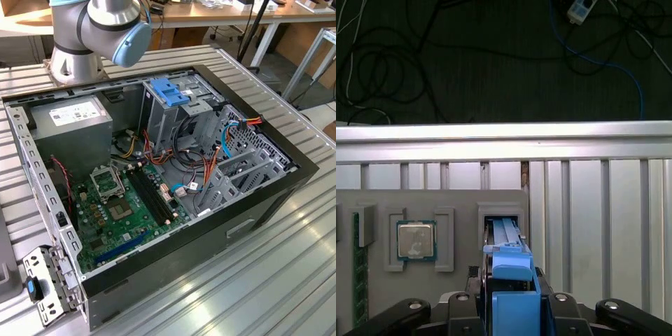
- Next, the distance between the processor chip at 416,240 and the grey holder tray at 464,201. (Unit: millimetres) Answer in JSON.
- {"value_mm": 58}
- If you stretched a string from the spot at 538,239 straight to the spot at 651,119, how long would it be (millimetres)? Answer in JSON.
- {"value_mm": 1080}
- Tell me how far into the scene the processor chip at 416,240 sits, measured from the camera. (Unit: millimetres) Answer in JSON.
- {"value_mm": 253}
